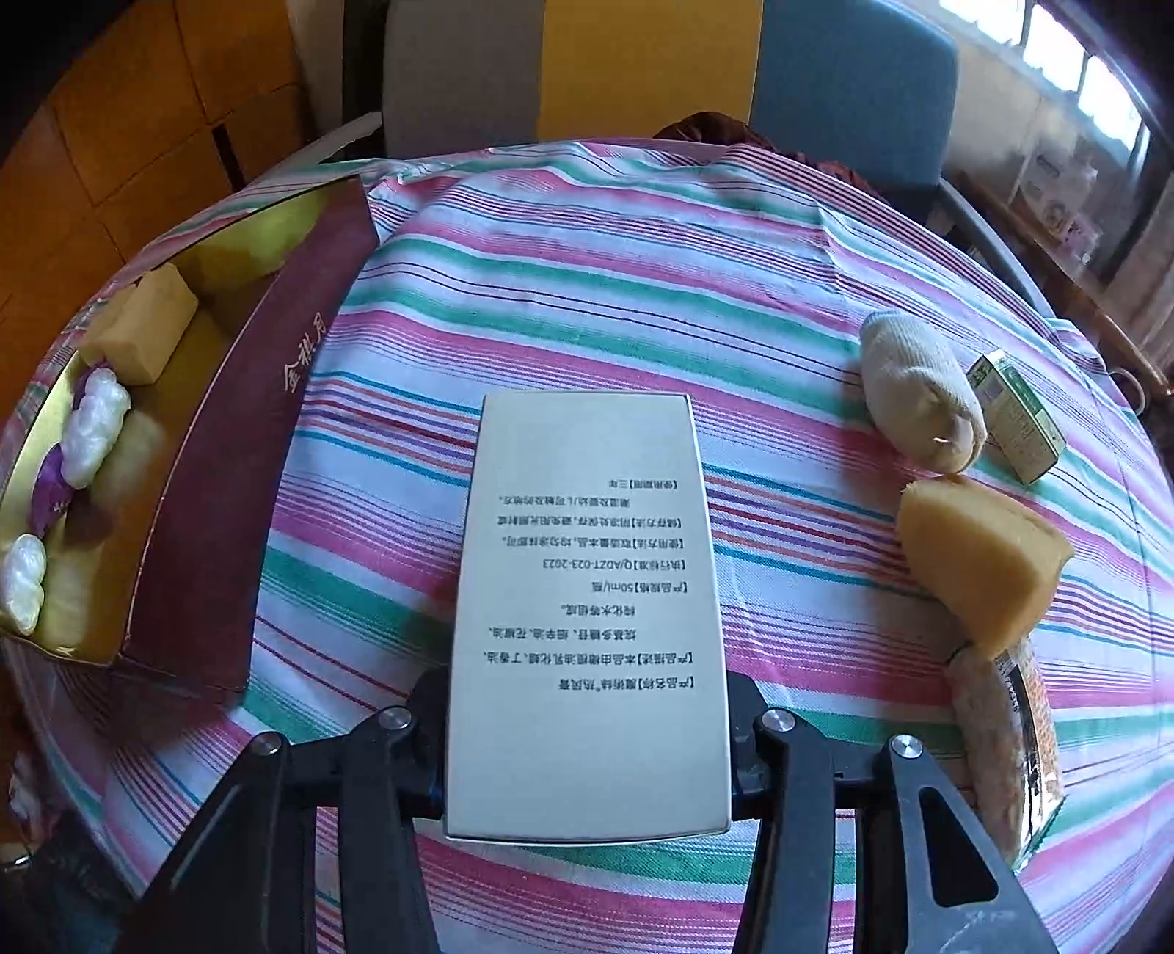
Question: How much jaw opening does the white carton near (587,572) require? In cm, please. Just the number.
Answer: 4.9

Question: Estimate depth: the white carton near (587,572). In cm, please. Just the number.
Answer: 8.4

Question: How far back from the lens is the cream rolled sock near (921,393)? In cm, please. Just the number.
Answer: 13.2

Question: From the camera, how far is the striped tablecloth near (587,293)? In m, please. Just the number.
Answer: 0.200

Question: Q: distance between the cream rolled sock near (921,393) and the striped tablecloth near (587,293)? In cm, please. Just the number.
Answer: 15.6

